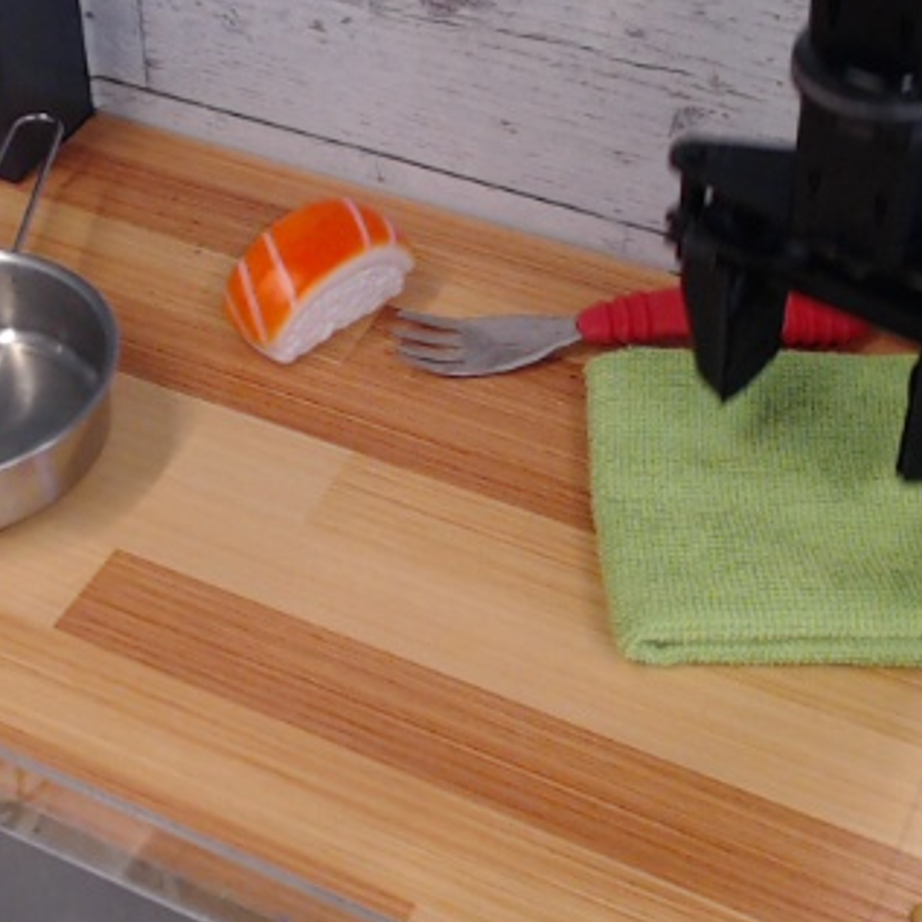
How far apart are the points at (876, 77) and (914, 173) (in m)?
0.024
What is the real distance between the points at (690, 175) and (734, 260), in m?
0.023
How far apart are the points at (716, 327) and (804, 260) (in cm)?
2.9
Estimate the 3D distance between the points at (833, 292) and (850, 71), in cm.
6.7
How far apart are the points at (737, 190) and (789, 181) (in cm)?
1.3
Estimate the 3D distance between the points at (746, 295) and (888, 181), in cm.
6.5
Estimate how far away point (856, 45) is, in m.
0.366
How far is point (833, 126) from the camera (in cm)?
38.3
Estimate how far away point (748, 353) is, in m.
0.461
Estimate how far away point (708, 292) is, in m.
0.439
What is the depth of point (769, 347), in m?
0.470
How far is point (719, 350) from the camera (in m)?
0.451
